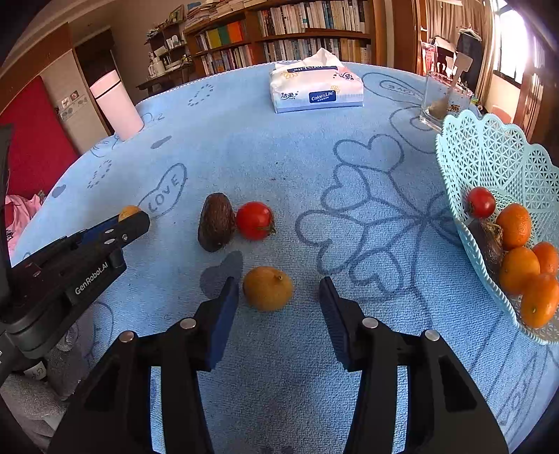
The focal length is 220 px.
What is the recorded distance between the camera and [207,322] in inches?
3.04

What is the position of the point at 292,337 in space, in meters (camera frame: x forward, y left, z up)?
(0.111, -0.009, -0.062)

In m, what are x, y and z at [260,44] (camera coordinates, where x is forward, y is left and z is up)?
(1.067, 0.109, 1.260)

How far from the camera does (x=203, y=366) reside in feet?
0.20

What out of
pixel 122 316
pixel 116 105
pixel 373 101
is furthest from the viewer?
pixel 116 105

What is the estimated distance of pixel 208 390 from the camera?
0.317ft

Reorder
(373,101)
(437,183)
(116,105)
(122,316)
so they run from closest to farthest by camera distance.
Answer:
1. (122,316)
2. (437,183)
3. (373,101)
4. (116,105)

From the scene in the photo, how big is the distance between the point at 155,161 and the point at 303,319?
258 millimetres

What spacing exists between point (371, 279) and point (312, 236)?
0.05 m

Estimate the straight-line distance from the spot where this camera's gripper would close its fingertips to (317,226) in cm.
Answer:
5.2

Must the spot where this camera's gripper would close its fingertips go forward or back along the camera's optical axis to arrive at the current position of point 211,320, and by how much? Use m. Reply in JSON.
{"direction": "back", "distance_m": 0.051}

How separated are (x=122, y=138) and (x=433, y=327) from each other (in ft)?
1.84

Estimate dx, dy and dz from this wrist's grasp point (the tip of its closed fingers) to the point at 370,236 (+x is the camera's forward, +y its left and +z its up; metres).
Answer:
(0.009, -0.064, 0.031)

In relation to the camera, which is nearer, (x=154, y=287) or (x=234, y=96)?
(x=154, y=287)

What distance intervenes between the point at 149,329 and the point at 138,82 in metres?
4.18

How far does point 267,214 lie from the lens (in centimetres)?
14.1

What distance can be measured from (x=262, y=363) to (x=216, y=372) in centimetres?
2.9

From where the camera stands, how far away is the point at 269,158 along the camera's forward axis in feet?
0.66

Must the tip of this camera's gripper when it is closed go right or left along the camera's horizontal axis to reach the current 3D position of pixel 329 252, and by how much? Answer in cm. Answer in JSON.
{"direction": "right", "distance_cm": 3.4}

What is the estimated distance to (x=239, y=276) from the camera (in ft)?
0.46

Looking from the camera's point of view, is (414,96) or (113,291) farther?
(414,96)

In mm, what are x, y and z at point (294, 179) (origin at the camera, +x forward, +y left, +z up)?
(181, -16, 42)

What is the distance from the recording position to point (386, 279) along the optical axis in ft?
0.39

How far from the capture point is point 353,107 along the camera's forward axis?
249mm

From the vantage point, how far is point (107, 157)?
0.950 ft

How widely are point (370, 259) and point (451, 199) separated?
6.5 cm

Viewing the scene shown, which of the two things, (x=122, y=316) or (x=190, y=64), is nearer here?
(x=122, y=316)
